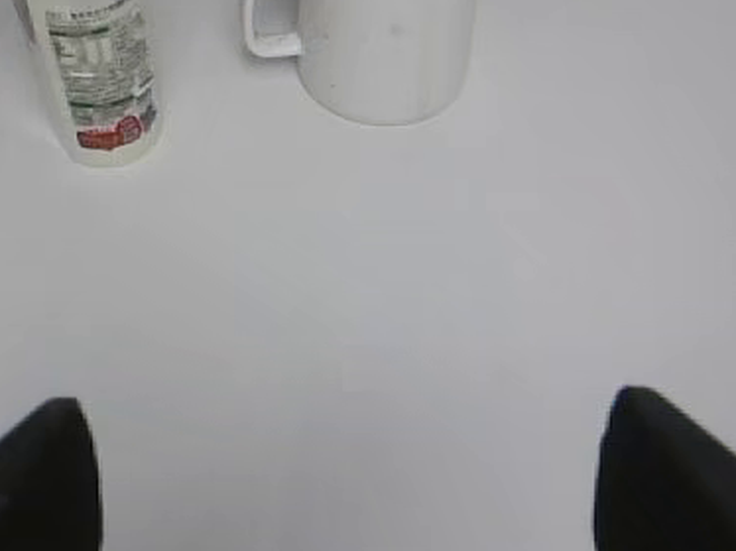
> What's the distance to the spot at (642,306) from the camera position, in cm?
Depth: 42.6 centimeters.
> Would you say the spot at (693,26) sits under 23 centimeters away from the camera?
no
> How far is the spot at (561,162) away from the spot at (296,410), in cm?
The distance is about 18.8 centimeters.
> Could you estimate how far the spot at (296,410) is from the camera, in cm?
Roughly 38.6 centimeters.
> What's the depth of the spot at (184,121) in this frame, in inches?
Roughly 18.9 inches.
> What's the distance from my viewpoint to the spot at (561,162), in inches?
Roughly 18.7 inches.
